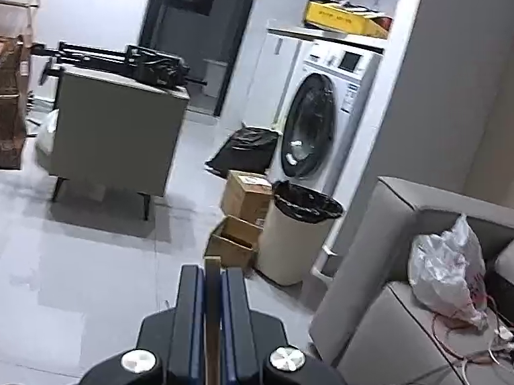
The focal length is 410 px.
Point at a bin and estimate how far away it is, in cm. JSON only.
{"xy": [297, 233], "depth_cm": 126.1}
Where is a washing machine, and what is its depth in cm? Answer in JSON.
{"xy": [321, 119], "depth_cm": 165.0}
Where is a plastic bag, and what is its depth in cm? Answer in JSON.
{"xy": [445, 266], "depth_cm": 70.6}
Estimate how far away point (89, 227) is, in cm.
137.0
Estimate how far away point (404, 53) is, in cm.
122.5
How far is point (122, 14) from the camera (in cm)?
225.2
